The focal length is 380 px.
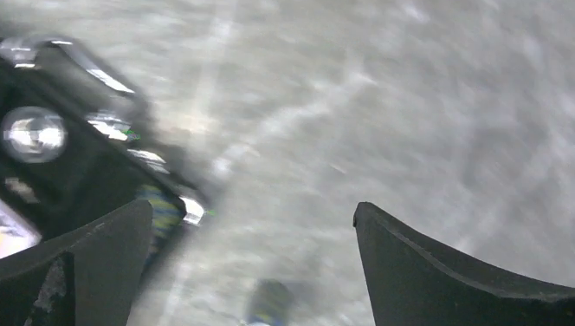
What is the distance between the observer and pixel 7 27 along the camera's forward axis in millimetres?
317

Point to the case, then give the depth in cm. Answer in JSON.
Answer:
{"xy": [22, 153], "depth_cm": 32.0}

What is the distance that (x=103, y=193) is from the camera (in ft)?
1.055

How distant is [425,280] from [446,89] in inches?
10.53

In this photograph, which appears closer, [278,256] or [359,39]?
[359,39]

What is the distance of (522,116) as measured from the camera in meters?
0.318

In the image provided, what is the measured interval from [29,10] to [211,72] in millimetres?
173

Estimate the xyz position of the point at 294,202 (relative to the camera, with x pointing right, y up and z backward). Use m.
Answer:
(0.006, -0.035, -0.332)

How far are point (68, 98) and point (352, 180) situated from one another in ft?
0.859

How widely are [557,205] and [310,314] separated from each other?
0.757ft

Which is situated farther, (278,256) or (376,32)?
(278,256)

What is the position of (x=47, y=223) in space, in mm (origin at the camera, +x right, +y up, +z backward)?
(-214, -54, -321)

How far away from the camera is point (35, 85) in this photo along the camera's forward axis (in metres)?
0.284

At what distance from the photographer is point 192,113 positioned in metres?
0.324

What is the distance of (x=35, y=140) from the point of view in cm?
31.8

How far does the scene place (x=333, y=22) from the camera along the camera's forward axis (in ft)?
1.021

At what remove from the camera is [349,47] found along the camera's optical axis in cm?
31.4
